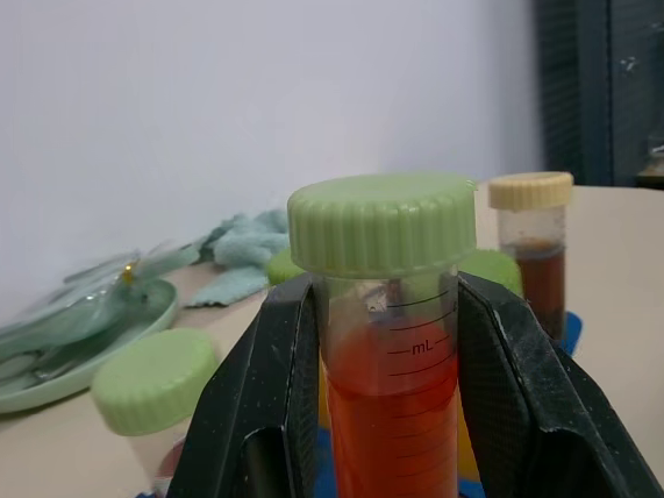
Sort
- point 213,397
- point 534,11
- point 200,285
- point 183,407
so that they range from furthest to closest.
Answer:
point 534,11
point 200,285
point 183,407
point 213,397

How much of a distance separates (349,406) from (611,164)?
3.633 feet

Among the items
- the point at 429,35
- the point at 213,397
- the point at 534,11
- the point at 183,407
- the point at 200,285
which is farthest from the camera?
the point at 534,11

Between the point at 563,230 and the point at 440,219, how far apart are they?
0.146 metres

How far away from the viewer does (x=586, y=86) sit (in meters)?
0.976

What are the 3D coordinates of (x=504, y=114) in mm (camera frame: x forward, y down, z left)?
(970, -288, -369)

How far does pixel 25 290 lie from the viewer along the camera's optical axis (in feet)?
1.595

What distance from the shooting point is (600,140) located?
98.7 centimetres

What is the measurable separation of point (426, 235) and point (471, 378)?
0.031 m

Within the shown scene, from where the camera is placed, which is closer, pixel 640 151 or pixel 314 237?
pixel 314 237

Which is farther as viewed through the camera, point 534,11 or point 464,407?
point 534,11

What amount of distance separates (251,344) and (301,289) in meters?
0.021

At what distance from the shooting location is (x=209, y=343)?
0.441 ft

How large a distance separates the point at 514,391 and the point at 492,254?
0.080 m

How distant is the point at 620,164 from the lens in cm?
100.8

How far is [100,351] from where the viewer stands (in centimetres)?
38.9

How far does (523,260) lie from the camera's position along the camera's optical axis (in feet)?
0.651

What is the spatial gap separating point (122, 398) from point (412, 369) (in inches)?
3.02

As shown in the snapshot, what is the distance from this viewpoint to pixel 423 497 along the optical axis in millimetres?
99

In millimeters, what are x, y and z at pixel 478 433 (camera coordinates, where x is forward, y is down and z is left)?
(82, 33, -26)

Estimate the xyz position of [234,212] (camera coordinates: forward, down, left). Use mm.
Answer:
(626, -50, 132)

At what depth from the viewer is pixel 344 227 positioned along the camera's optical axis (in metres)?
0.076

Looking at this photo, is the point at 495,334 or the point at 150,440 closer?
the point at 495,334
